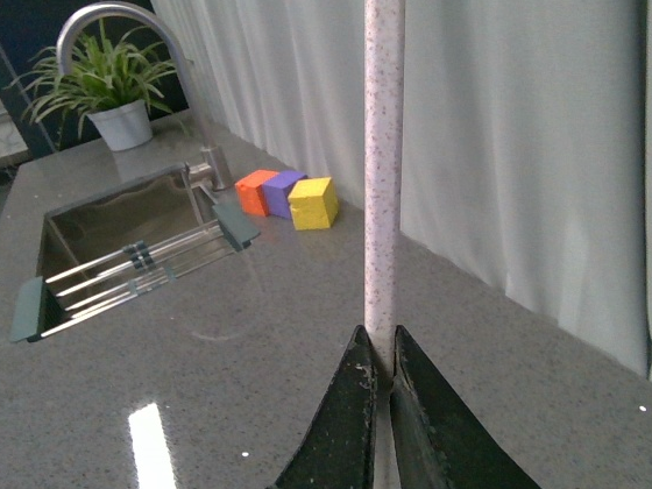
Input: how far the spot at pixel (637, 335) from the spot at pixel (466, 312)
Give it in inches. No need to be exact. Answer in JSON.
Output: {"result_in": 6}
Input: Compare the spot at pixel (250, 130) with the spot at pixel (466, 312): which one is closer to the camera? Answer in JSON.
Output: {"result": "spot at pixel (466, 312)"}
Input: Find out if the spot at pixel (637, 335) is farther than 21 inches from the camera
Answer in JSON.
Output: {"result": false}
